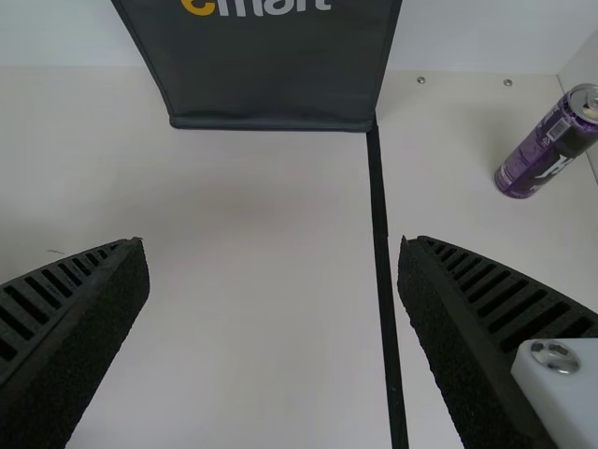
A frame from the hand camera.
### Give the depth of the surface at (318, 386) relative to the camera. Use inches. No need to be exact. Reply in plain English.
The range from the camera to the surface at (318, 386) is 16 in.

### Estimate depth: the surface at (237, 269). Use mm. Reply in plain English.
The camera sees the surface at (237, 269) at a depth of 448 mm.

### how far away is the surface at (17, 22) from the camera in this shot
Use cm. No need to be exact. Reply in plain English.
The z-distance from the camera to the surface at (17, 22) is 52 cm.

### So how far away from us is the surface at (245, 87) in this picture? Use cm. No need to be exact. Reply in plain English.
Seen from the camera, the surface at (245, 87) lies at a depth of 47 cm.

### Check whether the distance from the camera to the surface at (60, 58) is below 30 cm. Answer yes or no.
No

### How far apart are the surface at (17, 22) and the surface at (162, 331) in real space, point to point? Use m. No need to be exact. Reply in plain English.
The distance of the surface at (17, 22) from the surface at (162, 331) is about 0.49 m.

